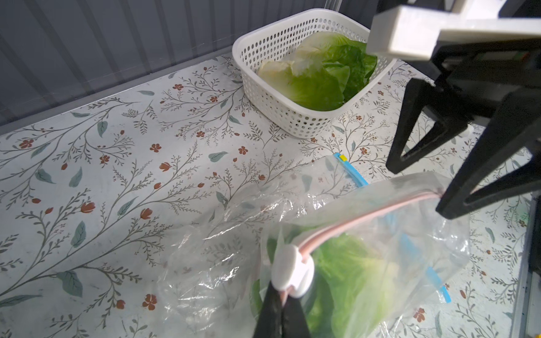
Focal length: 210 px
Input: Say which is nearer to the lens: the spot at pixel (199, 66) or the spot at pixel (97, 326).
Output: the spot at pixel (97, 326)
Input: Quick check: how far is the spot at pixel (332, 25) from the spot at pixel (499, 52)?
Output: approx. 0.501 m
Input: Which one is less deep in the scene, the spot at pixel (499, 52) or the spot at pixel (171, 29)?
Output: the spot at pixel (499, 52)
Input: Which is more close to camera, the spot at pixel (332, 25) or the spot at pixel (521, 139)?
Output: the spot at pixel (521, 139)
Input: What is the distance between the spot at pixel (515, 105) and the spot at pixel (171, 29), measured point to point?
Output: approx. 0.526 m
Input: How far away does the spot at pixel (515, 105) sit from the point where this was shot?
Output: approx. 0.097 m
